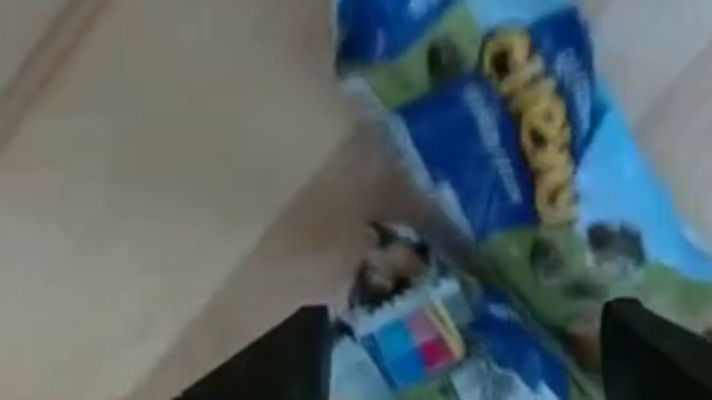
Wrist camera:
distance from the spot at pixel (x=618, y=328) to the spot at pixel (x=699, y=40) (inches): 3.4
closer one (the spot at pixel (x=306, y=18), the spot at pixel (x=660, y=91)): spot at pixel (x=306, y=18)
distance the spot at pixel (x=306, y=18) to the spot at pixel (x=326, y=217) (inches): 1.7
the spot at pixel (x=3, y=356) distance from the spot at pixel (x=372, y=264) (inches): 3.1
distance camera to the spot at pixel (x=618, y=328) (inches): 3.8
